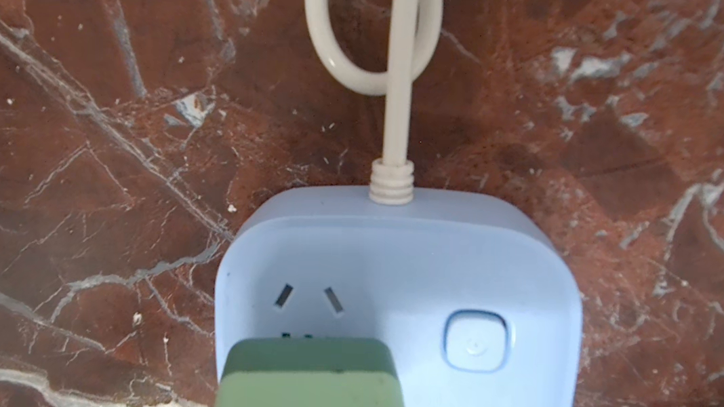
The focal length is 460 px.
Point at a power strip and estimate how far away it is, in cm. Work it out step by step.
Location: (444, 277)
Endpoints: (246, 223), (570, 405)
Apparent size = sqrt((570 - 246)**2 + (405 - 223)**2) = 372 px
Actual size ~ 9.7 cm
Distance from the camera = focal length * actual size / apparent size = 460 * 9.7 / 372 = 12.0 cm
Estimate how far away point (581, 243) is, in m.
0.138
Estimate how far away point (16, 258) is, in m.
0.175
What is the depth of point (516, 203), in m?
0.138
